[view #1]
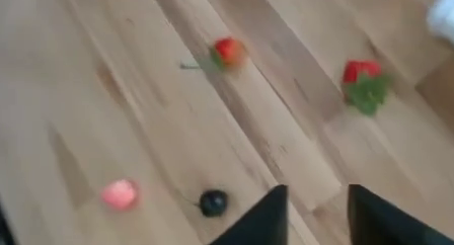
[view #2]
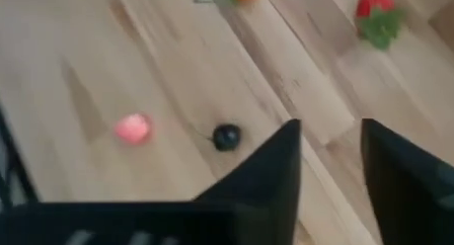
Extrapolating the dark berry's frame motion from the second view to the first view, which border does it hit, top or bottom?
Bottom.
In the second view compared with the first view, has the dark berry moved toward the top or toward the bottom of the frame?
Toward the top.
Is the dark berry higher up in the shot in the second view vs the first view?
Yes.
